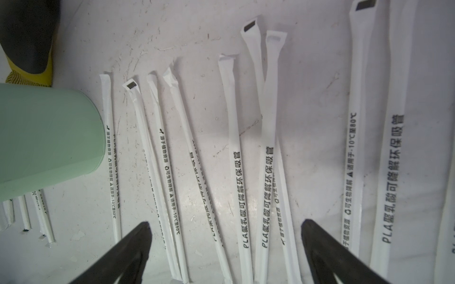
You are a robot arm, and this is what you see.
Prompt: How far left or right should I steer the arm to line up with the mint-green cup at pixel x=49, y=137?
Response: left: 16.5 cm

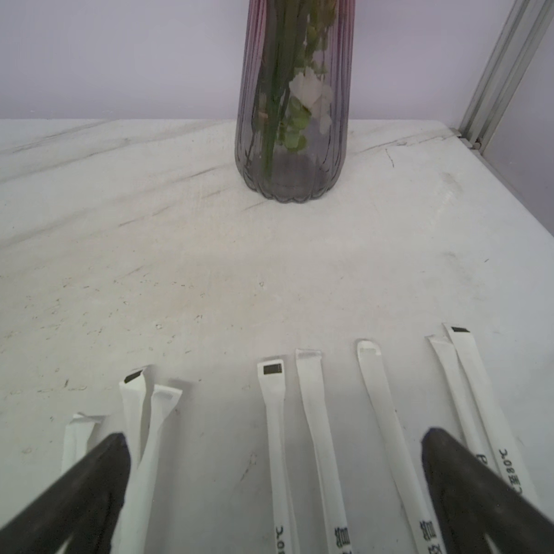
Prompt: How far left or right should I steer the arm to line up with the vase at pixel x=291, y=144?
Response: right: 1.2 cm

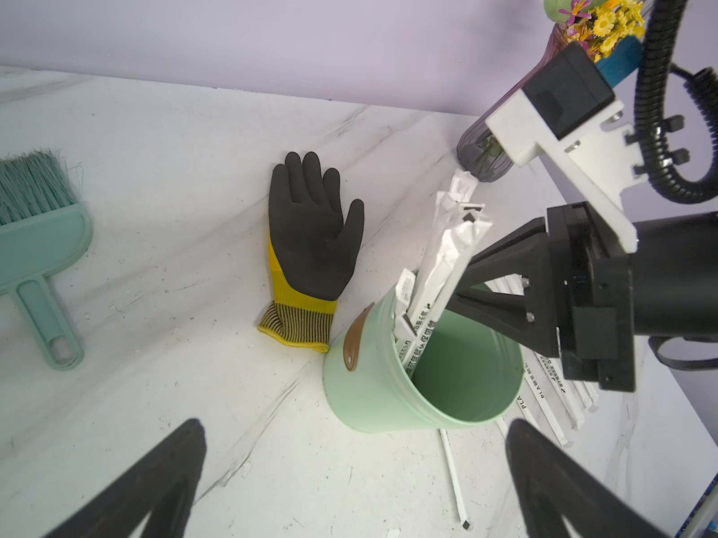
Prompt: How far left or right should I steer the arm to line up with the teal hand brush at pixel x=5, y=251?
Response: left: 29.4 cm

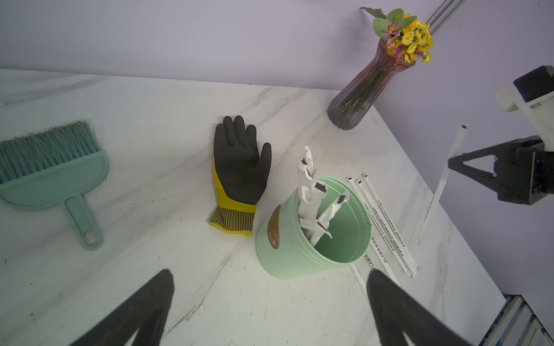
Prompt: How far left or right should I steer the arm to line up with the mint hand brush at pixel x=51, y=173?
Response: left: 31.1 cm

